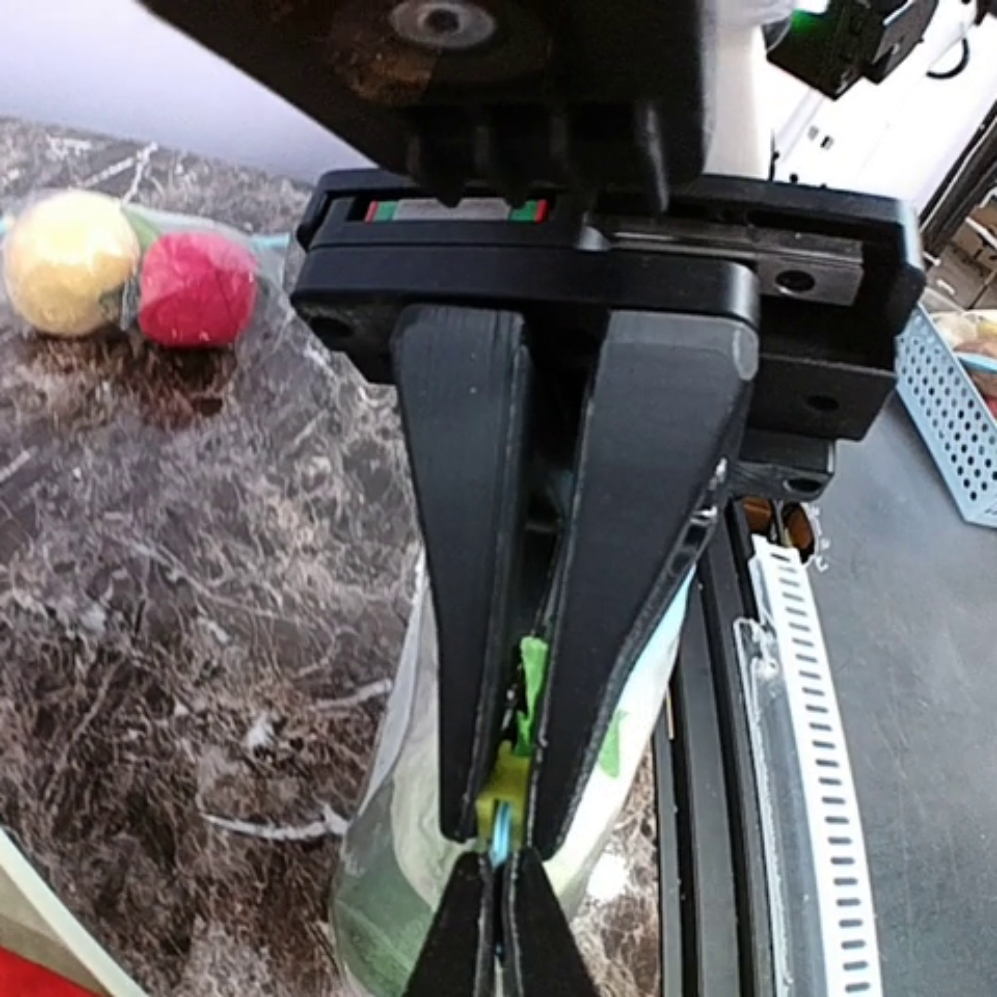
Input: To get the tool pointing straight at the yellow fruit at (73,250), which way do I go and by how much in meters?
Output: 0.205 m to the left; 0.080 m up
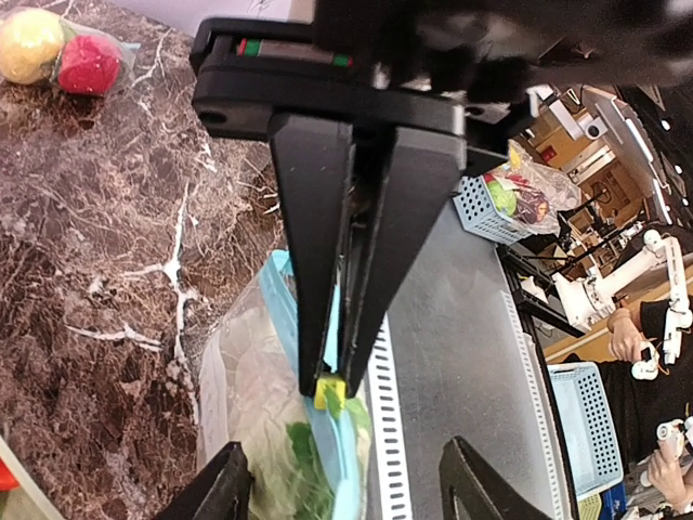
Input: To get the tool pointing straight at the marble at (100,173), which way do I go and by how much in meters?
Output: 0.214 m to the left; 0.045 m up
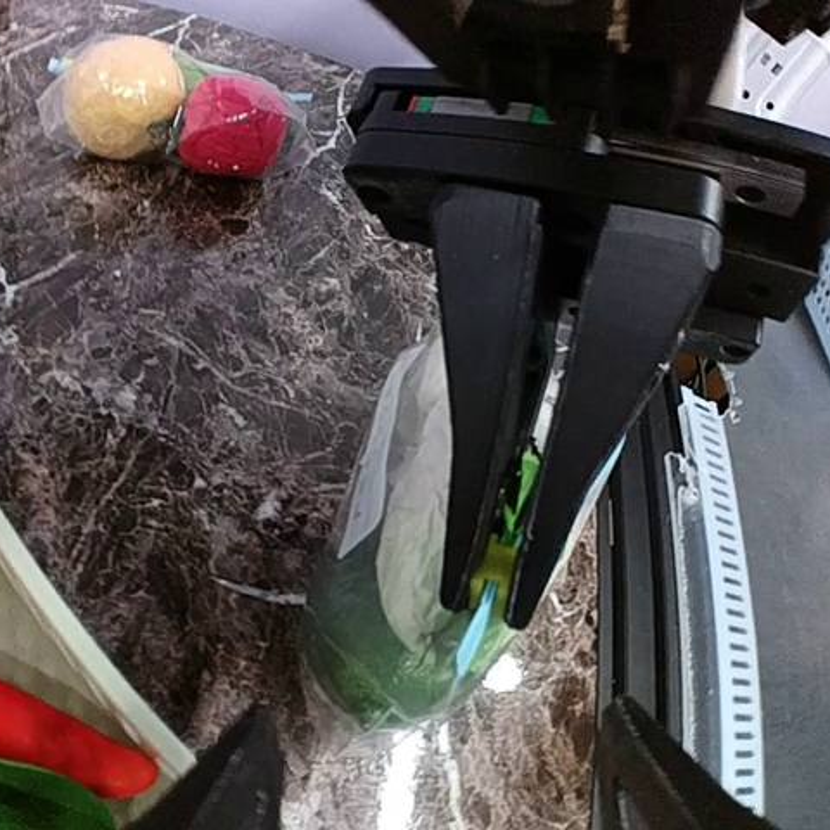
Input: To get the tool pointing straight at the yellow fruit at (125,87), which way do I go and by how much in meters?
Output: 0.171 m to the left; 0.147 m up
